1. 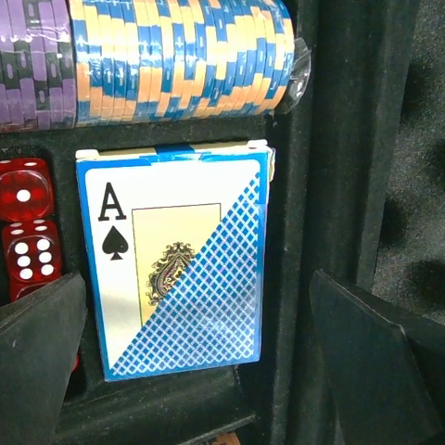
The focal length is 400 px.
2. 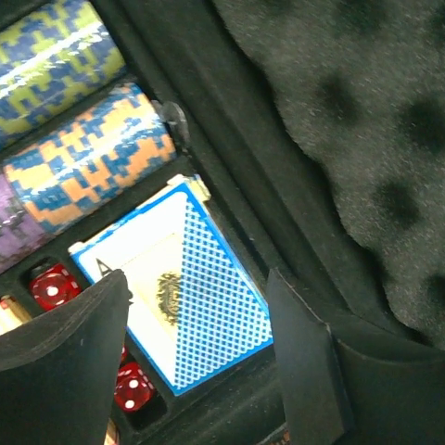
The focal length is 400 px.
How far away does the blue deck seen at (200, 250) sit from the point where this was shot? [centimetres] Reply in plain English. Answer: From the viewpoint of this photo, the blue deck seen at (200, 250) is 18.7 cm away.
